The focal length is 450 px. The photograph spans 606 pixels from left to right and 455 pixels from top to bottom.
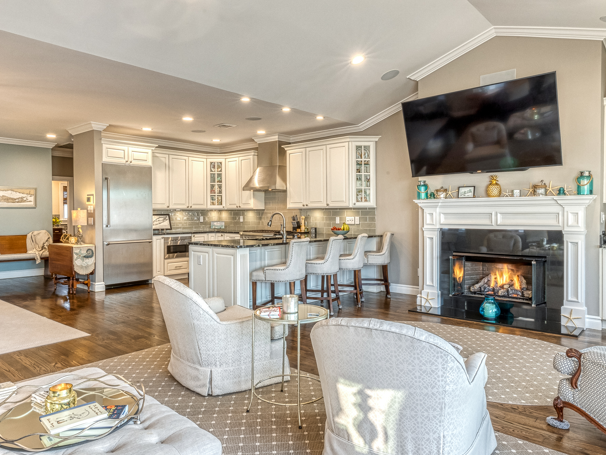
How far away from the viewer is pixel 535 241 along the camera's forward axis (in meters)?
5.14

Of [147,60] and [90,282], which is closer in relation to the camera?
[147,60]

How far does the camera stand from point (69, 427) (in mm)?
1705

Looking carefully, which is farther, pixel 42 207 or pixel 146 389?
pixel 42 207

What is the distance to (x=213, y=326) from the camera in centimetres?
298

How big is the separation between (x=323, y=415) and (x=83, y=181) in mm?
6244

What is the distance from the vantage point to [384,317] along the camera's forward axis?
5.44 metres

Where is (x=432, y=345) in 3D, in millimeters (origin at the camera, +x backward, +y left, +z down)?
(-1788, -509, 468)

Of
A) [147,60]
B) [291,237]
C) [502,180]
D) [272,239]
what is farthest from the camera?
[291,237]

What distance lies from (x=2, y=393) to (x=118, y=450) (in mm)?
804

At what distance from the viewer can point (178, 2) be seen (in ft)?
12.2

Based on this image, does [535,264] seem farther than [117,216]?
No

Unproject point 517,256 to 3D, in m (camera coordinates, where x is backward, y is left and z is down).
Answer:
(-5.27, -2.48, 0.33)

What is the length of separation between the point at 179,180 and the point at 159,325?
15.0 ft

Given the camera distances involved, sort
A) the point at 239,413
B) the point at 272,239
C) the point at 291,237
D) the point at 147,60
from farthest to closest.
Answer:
the point at 291,237 → the point at 272,239 → the point at 147,60 → the point at 239,413

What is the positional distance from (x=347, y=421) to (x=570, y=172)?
423cm

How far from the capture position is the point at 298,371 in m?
2.78

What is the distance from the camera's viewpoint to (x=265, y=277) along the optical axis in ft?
16.7

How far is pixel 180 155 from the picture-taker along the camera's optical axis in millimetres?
9006

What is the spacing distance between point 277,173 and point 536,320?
4945 millimetres

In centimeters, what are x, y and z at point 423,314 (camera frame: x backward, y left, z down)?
(-565, -151, 110)

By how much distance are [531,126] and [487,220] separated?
115 cm

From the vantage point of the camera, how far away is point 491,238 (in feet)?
17.8
